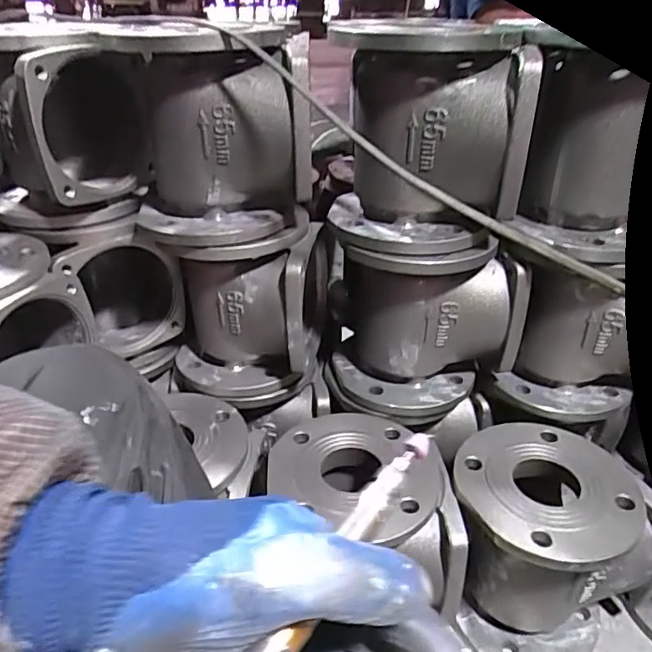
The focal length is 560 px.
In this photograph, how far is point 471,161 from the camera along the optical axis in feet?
1.690

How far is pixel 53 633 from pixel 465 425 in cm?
58.3

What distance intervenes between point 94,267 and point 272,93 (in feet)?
1.302

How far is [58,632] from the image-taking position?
7.61 inches

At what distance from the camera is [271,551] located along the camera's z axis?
0.197 m

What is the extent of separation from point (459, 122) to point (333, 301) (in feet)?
1.394

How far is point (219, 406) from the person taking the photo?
0.669 meters

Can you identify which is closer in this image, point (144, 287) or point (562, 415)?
point (562, 415)

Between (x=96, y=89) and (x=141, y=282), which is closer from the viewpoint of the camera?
(x=96, y=89)

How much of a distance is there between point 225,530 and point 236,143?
0.436m

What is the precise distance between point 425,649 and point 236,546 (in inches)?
4.03

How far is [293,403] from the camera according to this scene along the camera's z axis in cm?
73.4

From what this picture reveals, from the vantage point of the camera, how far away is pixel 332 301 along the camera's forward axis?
87.9cm

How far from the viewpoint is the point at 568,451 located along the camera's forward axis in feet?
1.931

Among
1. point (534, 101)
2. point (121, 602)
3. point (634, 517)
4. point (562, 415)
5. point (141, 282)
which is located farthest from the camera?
point (141, 282)

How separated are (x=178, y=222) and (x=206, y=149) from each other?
0.288 ft

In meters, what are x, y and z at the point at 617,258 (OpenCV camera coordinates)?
(0.270, -0.062, 0.518)

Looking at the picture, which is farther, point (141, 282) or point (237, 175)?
point (141, 282)

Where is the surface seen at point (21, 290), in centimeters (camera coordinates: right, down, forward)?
(-28.5, -3.3, 52.2)

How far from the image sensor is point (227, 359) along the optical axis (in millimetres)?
695

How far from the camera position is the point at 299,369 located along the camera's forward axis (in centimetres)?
65.2

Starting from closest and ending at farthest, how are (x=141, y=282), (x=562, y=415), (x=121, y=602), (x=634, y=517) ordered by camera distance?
(x=121, y=602), (x=634, y=517), (x=562, y=415), (x=141, y=282)

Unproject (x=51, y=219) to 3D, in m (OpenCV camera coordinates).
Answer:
(-0.309, -0.120, 0.628)
